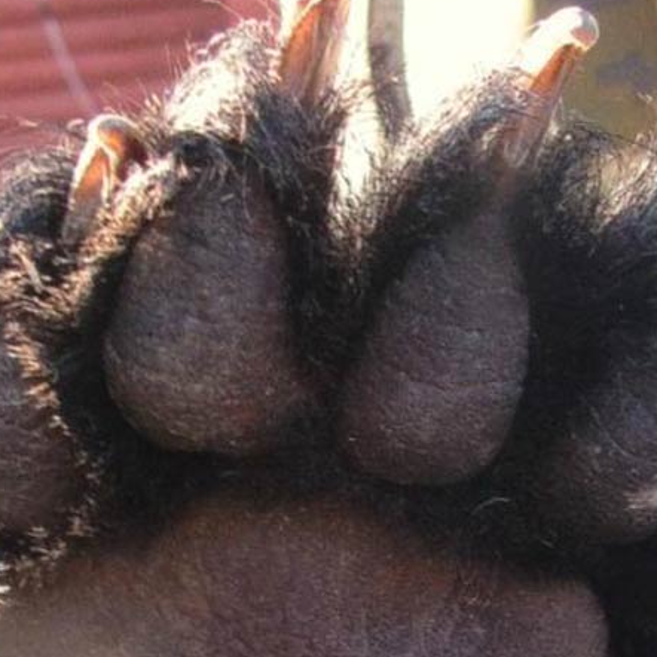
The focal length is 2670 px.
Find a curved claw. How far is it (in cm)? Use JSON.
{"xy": [546, 78], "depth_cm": 46.6}
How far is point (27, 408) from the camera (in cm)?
46.2
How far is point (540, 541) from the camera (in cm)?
48.0
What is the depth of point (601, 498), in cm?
46.9
